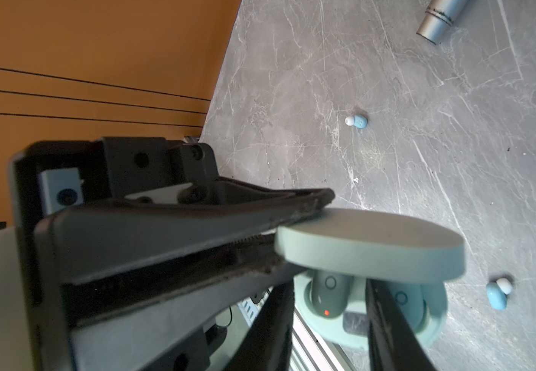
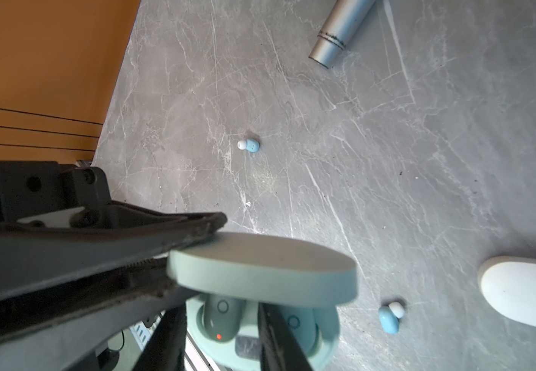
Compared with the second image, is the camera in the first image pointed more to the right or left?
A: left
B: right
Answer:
A
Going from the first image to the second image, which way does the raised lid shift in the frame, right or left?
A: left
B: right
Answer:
A
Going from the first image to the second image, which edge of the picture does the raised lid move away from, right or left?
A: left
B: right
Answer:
B
